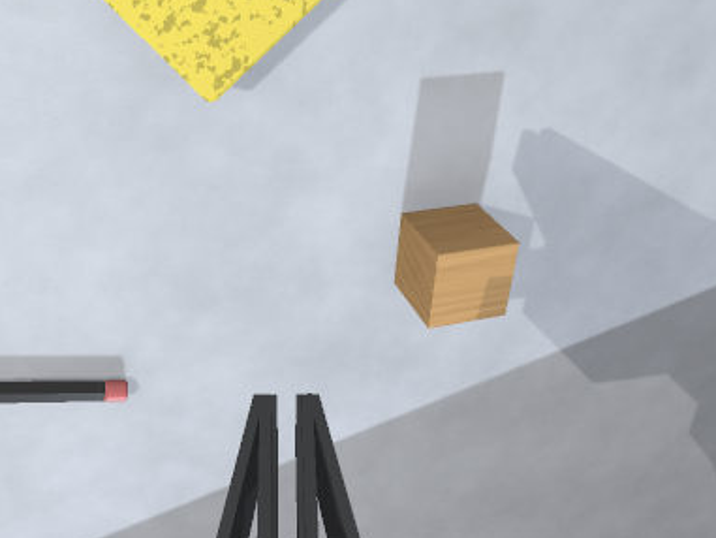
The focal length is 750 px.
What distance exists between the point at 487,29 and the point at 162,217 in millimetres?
173

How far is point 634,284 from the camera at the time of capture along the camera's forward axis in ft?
1.562

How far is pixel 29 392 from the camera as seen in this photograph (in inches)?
13.64

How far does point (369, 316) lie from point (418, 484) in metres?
0.151

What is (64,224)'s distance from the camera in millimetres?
319

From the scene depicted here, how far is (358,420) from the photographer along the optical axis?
1.483ft

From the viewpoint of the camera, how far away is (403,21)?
1.076 ft

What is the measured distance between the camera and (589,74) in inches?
14.97

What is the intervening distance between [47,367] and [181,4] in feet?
0.636

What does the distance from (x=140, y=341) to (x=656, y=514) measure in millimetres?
464

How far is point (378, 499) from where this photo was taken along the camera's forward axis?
1.635ft

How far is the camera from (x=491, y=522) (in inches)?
21.93

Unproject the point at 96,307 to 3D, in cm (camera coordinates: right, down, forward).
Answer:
(-12.5, 1.8, 34.7)

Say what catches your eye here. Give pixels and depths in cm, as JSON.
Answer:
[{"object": "pencil", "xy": [12, 392], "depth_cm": 34.3}, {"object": "block", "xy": [455, 264], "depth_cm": 35.7}]

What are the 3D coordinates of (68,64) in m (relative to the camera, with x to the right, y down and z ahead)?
(-0.115, -0.081, 0.284)
